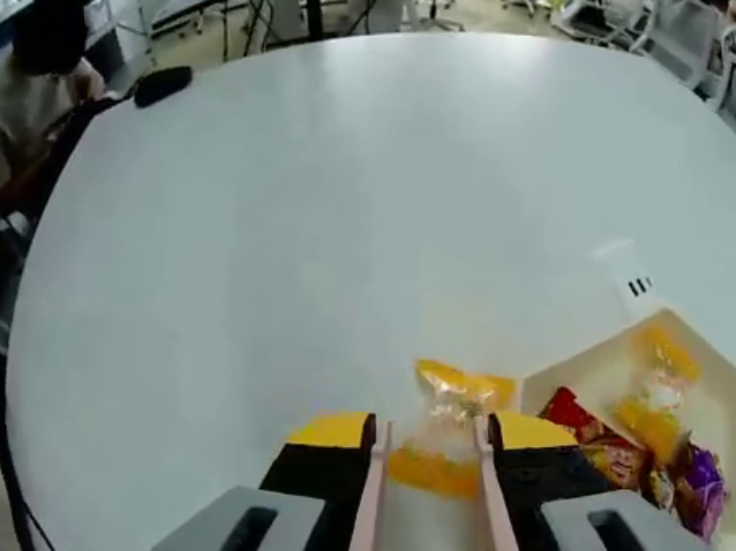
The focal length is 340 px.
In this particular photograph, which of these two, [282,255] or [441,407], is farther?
[282,255]

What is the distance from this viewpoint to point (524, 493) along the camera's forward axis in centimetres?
6.3

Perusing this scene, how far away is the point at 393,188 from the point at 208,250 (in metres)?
0.151

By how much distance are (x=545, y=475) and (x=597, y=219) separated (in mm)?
244

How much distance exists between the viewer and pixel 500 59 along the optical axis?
1.286ft

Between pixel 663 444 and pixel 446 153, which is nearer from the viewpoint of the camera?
pixel 663 444

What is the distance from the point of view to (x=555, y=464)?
70 millimetres

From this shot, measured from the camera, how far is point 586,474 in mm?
63

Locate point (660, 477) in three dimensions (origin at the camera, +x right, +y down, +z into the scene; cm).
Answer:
(15.2, 11.9, 11.2)

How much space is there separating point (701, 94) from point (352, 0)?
2218 mm

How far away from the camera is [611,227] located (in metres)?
0.230

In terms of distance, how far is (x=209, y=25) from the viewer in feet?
9.265

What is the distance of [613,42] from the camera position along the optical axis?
1.300 meters

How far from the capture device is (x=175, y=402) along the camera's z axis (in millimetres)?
183

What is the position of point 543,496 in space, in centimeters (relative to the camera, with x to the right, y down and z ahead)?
(3.8, 5.3, 6.0)

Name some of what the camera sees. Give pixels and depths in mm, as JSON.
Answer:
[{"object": "yellow snack packet", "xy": [440, 425], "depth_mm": 167}, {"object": "wide white bench", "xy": [363, 211], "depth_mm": 250}, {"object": "container", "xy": [712, 389], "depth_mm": 132}, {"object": "tabletop", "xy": [331, 211], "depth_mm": 251}]

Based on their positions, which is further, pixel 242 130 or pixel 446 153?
pixel 242 130

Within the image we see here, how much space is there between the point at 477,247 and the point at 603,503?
19.5 cm
